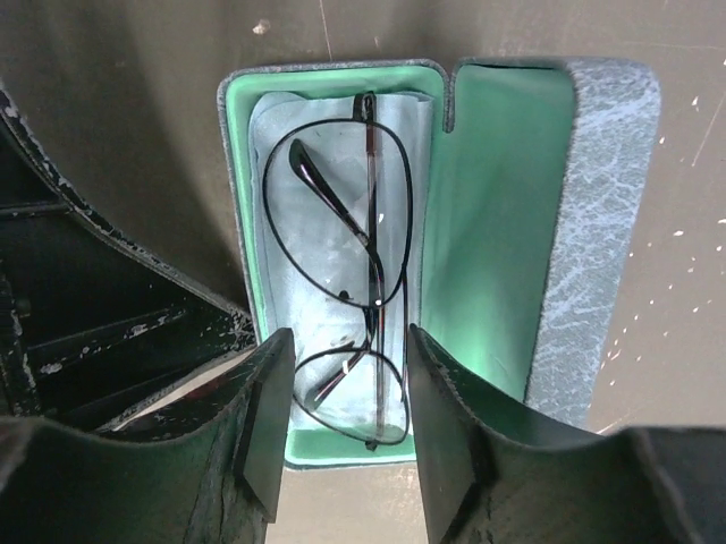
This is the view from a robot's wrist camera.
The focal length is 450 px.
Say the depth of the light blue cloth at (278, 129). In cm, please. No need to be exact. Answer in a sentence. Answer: I'd estimate 15 cm.
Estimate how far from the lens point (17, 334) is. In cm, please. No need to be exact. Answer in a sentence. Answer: It's 10 cm away.
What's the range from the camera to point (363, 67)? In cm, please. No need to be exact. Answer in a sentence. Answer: Its depth is about 14 cm.
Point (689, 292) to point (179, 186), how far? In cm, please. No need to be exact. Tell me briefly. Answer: Approximately 20 cm.
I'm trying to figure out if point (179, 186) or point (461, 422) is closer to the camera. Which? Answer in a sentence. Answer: That's point (461, 422).
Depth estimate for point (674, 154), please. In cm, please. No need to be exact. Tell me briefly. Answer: Close to 15 cm.
